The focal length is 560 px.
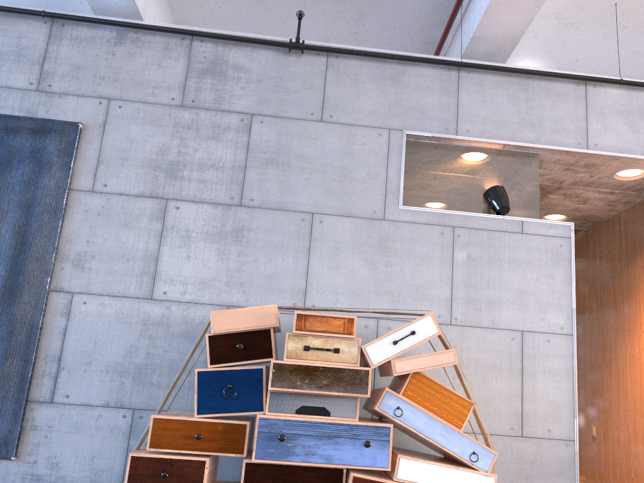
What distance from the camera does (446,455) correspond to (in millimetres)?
3118

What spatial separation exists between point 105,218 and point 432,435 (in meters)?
2.53

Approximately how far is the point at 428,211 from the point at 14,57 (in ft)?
10.3

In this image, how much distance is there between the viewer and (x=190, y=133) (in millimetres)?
3935

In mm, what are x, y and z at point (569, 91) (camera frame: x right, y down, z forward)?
(1716, -1244, 4273)

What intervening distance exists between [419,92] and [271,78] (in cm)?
110

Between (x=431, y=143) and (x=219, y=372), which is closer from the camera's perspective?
(x=219, y=372)

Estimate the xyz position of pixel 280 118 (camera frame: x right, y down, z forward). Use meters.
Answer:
(-0.47, -0.98, 4.02)

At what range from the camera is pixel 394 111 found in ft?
13.5

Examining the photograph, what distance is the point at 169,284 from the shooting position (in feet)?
12.1

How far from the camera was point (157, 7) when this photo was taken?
4549mm

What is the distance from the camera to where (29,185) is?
12.2ft

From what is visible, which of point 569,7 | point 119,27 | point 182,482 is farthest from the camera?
point 569,7

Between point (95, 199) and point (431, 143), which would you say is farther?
point (431, 143)

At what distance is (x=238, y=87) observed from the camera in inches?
159

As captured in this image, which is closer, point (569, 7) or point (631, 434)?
point (569, 7)

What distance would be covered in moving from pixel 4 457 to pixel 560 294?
12.2 ft

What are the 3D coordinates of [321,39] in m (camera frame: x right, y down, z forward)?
(-0.22, -1.98, 5.15)

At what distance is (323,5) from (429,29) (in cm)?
95

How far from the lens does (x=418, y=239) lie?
390 centimetres

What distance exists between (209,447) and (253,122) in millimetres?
2249

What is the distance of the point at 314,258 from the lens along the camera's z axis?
3.81m

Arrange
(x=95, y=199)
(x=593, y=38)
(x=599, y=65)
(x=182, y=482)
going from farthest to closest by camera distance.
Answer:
(x=599, y=65) → (x=593, y=38) → (x=95, y=199) → (x=182, y=482)
